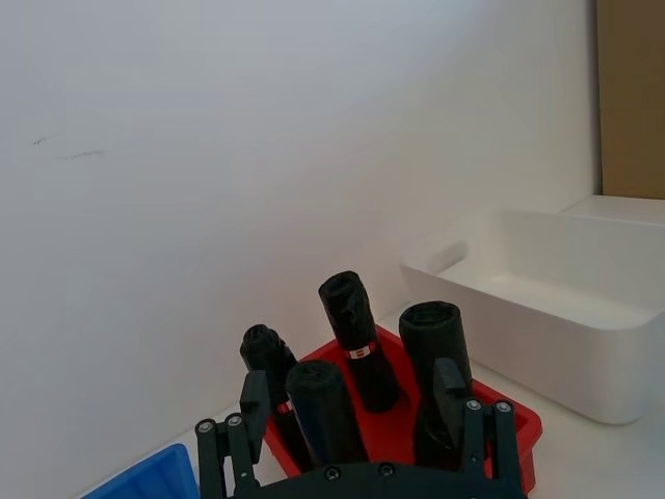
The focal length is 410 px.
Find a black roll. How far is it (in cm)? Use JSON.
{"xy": [343, 293], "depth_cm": 39.3}
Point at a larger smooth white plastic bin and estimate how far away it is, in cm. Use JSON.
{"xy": [559, 293], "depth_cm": 55.0}
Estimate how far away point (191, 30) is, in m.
0.44
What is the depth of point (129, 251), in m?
0.45
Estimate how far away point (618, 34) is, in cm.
70.0
